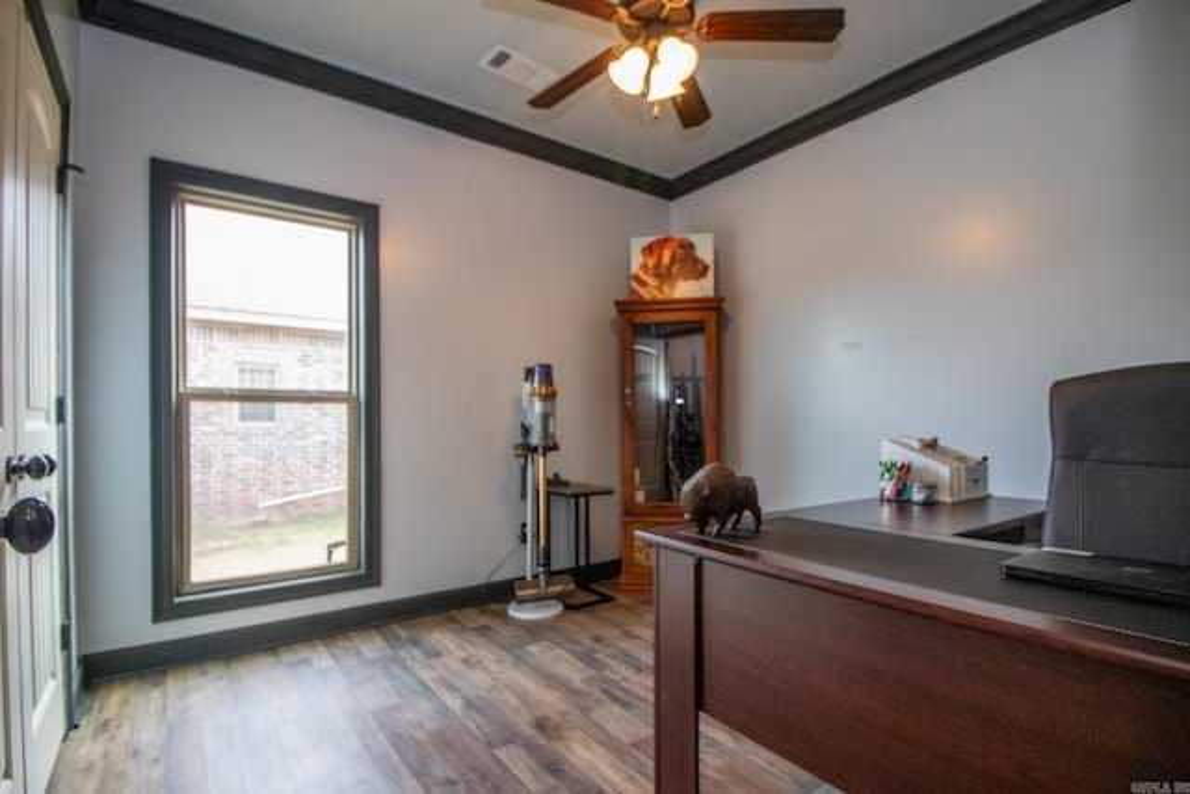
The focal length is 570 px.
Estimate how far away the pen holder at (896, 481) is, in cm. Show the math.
Edge pixels: (893, 460), (893, 502)
Real size ~ 18.0 cm
Apparent size = 502 - 460 = 42 px
Distance from the camera = focal length * real size / apparent size = 570 * 18.0 / 42 = 244.3 cm
